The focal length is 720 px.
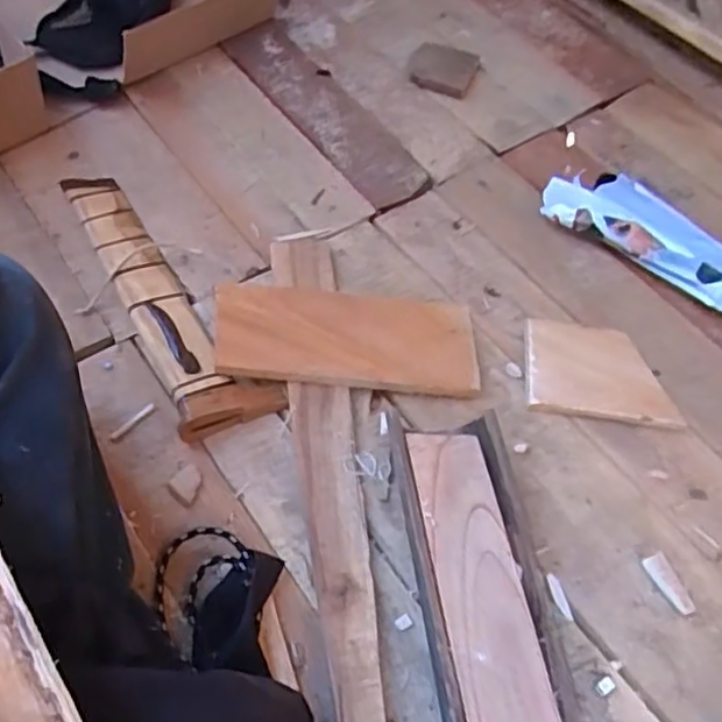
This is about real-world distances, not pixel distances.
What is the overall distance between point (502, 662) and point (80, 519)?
11.71 inches

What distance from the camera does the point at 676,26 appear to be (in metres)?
0.967

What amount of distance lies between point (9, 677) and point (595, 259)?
0.679 m

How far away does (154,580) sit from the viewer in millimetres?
545

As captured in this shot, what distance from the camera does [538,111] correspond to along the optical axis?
2.979ft

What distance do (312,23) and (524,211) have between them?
41.4 cm

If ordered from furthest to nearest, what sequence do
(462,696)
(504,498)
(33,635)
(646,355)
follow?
1. (646,355)
2. (504,498)
3. (462,696)
4. (33,635)

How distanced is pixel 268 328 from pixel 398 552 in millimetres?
223

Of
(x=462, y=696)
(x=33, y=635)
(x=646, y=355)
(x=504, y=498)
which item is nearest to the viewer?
(x=33, y=635)

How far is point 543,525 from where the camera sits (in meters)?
0.622

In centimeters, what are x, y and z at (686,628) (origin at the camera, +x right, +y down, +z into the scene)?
(24.9, 20.7, 59.2)

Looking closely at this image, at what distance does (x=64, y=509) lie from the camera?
0.376 m

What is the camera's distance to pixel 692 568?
24.55 inches

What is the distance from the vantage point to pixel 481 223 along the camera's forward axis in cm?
81.2

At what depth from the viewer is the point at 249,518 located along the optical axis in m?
0.584

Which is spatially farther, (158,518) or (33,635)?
(158,518)

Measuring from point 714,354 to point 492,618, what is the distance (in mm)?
388

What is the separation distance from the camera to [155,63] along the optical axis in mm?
869

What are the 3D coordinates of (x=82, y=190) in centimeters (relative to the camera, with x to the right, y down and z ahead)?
(-30.2, -18.4, 75.0)

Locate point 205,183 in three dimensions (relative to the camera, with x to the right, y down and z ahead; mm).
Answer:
(-174, -197, 789)

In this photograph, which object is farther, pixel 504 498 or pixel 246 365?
pixel 246 365

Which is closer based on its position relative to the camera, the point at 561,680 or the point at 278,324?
the point at 561,680

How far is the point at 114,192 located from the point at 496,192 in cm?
41.9
